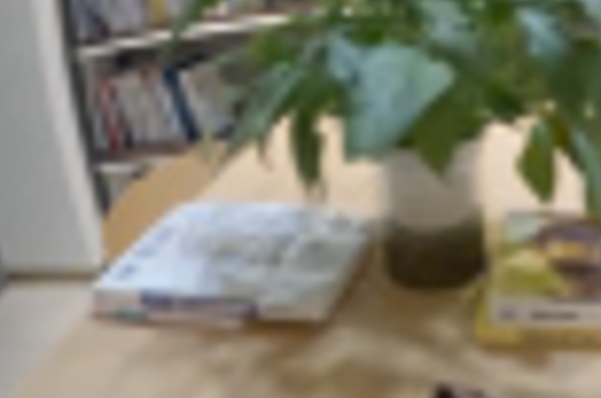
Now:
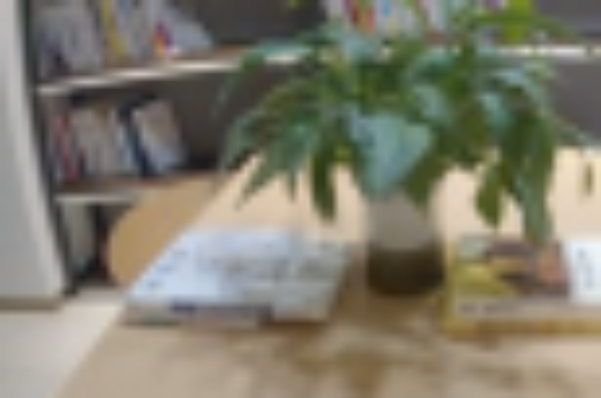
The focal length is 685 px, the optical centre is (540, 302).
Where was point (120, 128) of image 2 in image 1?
[166, 91]
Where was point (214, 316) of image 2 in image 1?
[192, 311]
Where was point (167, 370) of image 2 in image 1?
[127, 381]
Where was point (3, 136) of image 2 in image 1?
[41, 102]
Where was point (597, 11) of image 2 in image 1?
out of view
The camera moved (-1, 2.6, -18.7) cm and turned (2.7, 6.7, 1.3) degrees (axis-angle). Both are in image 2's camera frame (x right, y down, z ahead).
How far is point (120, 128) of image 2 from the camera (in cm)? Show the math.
In image 1: (166, 91)
Lens distortion: too large to triangulate
Estimated depth: about 198.0 cm
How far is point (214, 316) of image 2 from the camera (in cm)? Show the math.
In image 1: (192, 311)
Lens distortion: too large to triangulate
Estimated depth: about 69.8 cm
